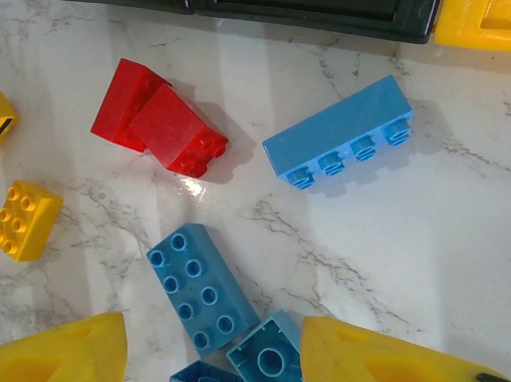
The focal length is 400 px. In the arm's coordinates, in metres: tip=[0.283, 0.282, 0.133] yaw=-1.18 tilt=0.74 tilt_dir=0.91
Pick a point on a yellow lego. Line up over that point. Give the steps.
Yellow lego: at (27, 215)
Going straight down, the gripper lands at: (313, 295)
Gap right in the picture ≈ -0.181 m
Gap up in the picture ≈ 0.046 m
Picture right, in the arm's axes = (cos(yaw), sin(yaw)) = (cos(-1.18), sin(-1.18)) = (0.381, -0.925)
Picture up, in the arm's axes = (-sin(yaw), cos(yaw)) = (0.925, 0.381)
Move = gap right × picture right + gap up × picture up = -0.181 × (0.381, -0.925) + 0.046 × (0.925, 0.381) = (-0.026, 0.185) m
Target = tip + move = (0.283, 0.282) + (-0.026, 0.185) = (0.257, 0.467) m
Length of the move = √((-0.026)² + 0.185²) = 0.187 m
Lined up already (within 0.02 m)? 0.187 ≥ 0.02, so no
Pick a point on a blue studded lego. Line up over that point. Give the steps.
Blue studded lego: at (210, 304)
Going straight down, the gripper lands at: (313, 295)
Gap right in the picture ≈ -0.046 m
Gap up in the picture ≈ -0.004 m
Picture right, in the arm's axes = (cos(yaw), sin(yaw)) = (cos(-1.18), sin(-1.18)) = (0.381, -0.925)
Picture up, in the arm's axes = (-sin(yaw), cos(yaw)) = (0.925, 0.381)
Move = gap right × picture right + gap up × picture up = -0.046 × (0.381, -0.925) + (-0.004) × (0.925, 0.381) = (-0.021, 0.041) m
Target = tip + move = (0.283, 0.282) + (-0.021, 0.041) = (0.262, 0.323) m
Length of the move = √((-0.021)² + 0.041²) = 0.046 m
Lined up already (within 0.02 m)? 0.046 ≥ 0.02, so no
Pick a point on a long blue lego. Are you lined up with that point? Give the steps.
Long blue lego: at (373, 118)
Going straight down, the gripper lands at: (313, 295)
Gap right in the picture ≈ 0.036 m
Gap up in the picture ≈ 0.077 m
Picture right, in the arm's axes = (cos(yaw), sin(yaw)) = (cos(-1.18), sin(-1.18)) = (0.381, -0.925)
Picture up, in the arm's axes = (-sin(yaw), cos(yaw)) = (0.925, 0.381)
Move = gap right × picture right + gap up × picture up = 0.036 × (0.381, -0.925) + 0.077 × (0.925, 0.381) = (0.085, -0.004) m
Target = tip + move = (0.283, 0.282) + (0.085, -0.004) = (0.368, 0.278) m
Length of the move = √(0.085² + (-0.004)²) = 0.085 m
Lined up (within 0.02 m)? 0.085 ≥ 0.02, so no
